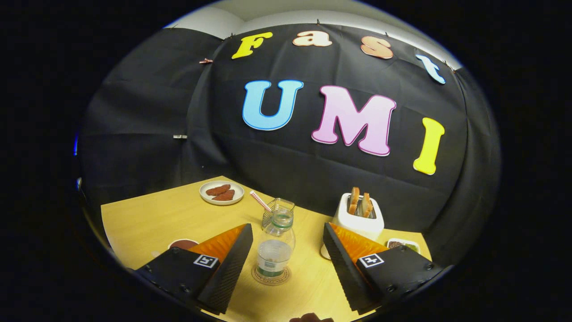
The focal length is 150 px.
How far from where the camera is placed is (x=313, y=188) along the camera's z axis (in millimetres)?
641

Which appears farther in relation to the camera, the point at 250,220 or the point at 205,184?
the point at 205,184

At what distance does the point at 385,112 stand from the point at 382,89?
0.415 ft

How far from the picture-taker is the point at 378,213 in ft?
0.995

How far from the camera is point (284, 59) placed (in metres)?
0.578

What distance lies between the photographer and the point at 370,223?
0.878 ft

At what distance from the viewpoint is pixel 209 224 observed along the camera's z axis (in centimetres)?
38.0

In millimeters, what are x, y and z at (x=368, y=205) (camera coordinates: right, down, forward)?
(191, 107, 307)

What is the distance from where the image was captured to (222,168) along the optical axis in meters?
0.843

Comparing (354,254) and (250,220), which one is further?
(250,220)

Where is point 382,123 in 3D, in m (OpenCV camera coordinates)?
(0.380, -0.206, 0.488)

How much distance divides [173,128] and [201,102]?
0.289 m

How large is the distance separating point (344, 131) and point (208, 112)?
0.849m

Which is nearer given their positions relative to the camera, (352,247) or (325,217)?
(352,247)

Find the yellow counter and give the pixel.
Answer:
[147,219]

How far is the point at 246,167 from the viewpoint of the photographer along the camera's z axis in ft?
2.506

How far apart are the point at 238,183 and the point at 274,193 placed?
0.212 metres

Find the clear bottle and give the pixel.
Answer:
(275, 243)

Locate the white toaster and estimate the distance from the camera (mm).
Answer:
(359, 221), 276 mm

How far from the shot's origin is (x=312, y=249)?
1.106 ft
